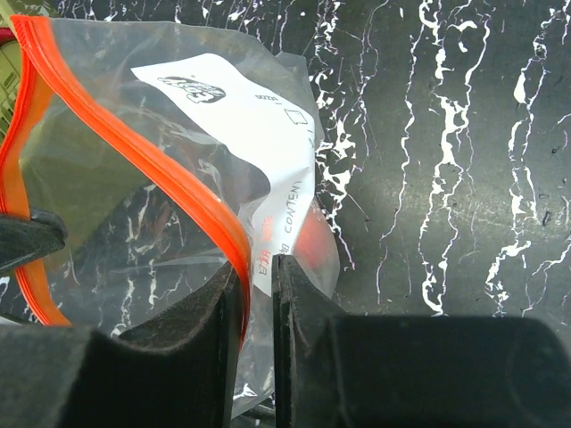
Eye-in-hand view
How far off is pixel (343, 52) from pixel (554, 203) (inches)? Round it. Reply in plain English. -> Measured in 3D, the distance from pixel (554, 203) to pixel (343, 52) is 9 inches.
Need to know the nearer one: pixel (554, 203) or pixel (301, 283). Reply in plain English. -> Between pixel (554, 203) and pixel (301, 283), the one that comes first in depth is pixel (301, 283).
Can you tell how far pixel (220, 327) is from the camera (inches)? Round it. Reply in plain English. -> Seen from the camera, pixel (220, 327) lies at a depth of 4 inches.
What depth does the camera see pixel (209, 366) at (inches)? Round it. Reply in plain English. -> The distance between the camera and pixel (209, 366) comes out to 3 inches.
